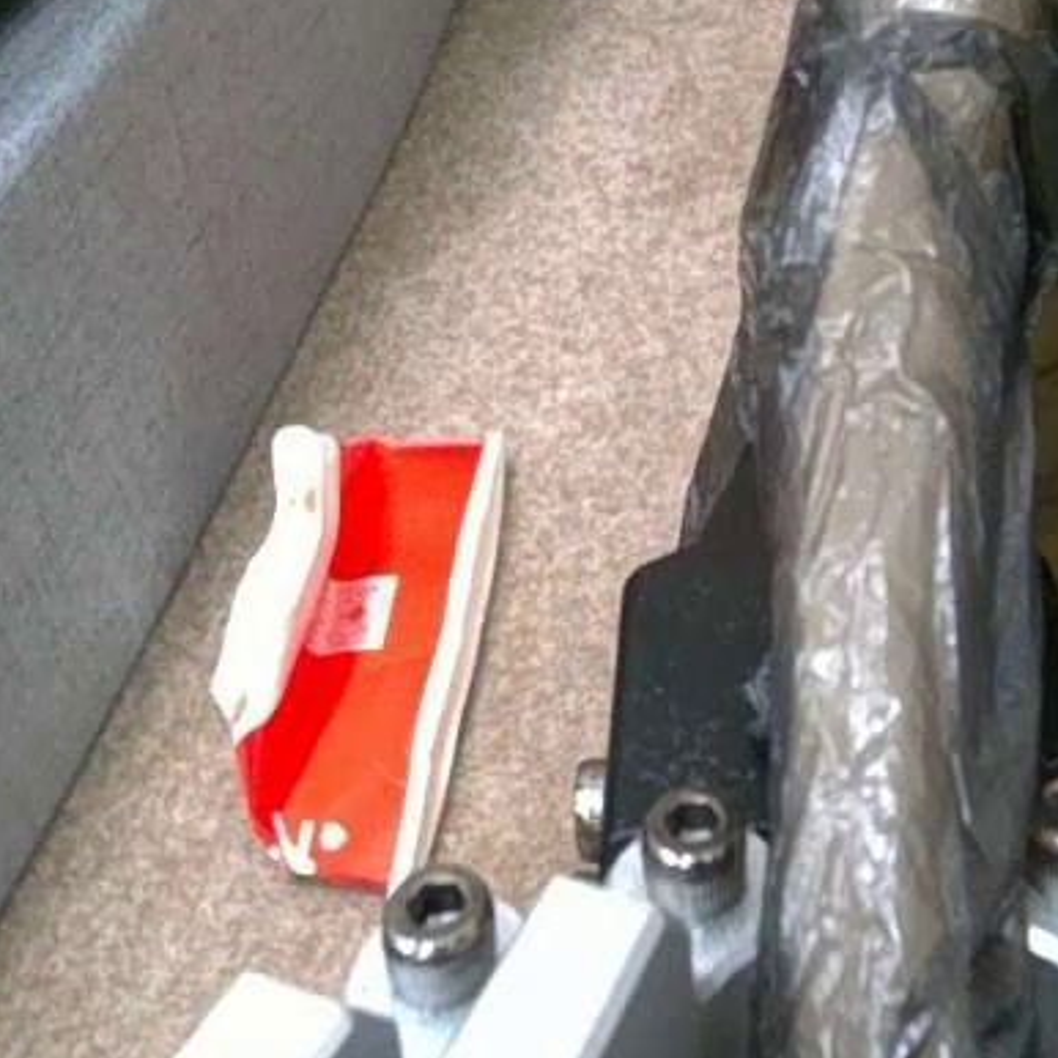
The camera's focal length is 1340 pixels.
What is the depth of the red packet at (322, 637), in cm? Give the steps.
Actual size ≈ 9.8 cm
Edge pixels: (231, 617), (472, 672)
Size in the image = sqrt((472 - 231)^2 + (672 - 617)^2) = 247 px
Distance = focal length * actual size / size in the image = 1340 * 9.8 / 247 = 53.2 cm
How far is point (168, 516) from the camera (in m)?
0.58
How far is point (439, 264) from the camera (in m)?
0.67
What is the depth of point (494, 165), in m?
0.71
